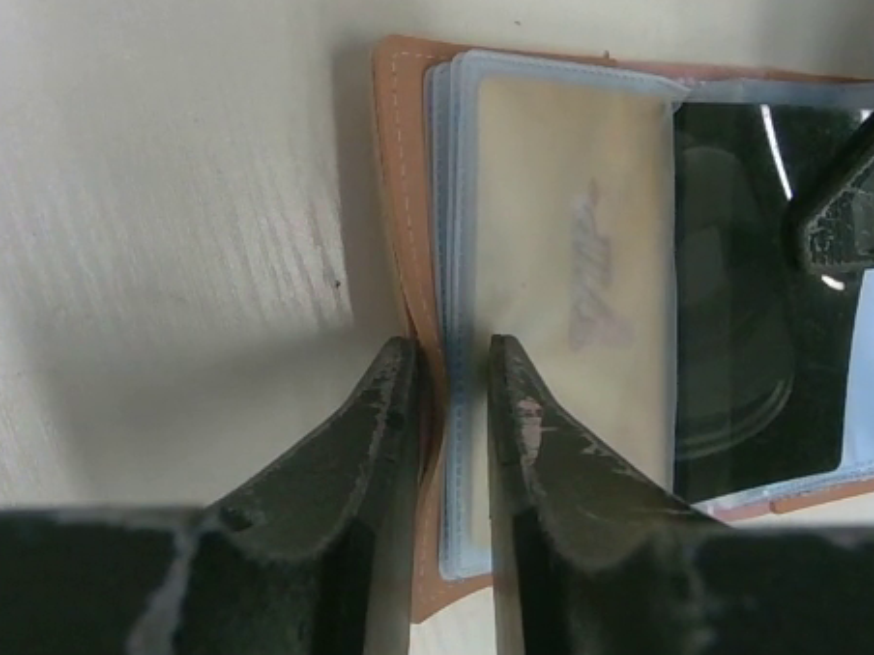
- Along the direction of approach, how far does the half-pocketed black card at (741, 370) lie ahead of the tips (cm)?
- Around 1.5 cm.
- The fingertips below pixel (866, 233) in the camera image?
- Yes.
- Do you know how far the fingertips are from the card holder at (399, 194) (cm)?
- Around 3.1 cm.
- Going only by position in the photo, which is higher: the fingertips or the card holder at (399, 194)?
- The card holder at (399, 194).
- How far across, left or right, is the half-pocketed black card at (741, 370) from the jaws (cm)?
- Right: 6.2 cm.
